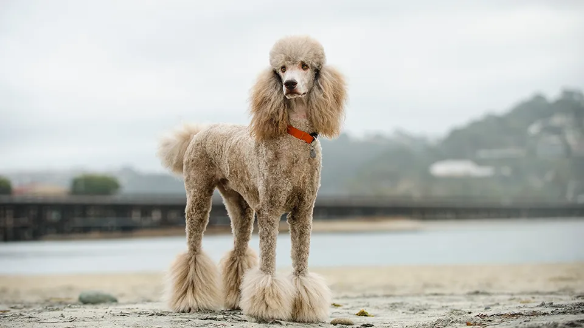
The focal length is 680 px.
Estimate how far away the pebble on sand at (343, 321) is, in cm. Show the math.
Edge pixels: (329, 322), (354, 322)
Actual span ≈ 22.2 cm
Apparent span = 354 - 329 = 25 px
Depth = focal length × actual span / apparent span = 680 × 22.2 / 25 = 603.8 cm
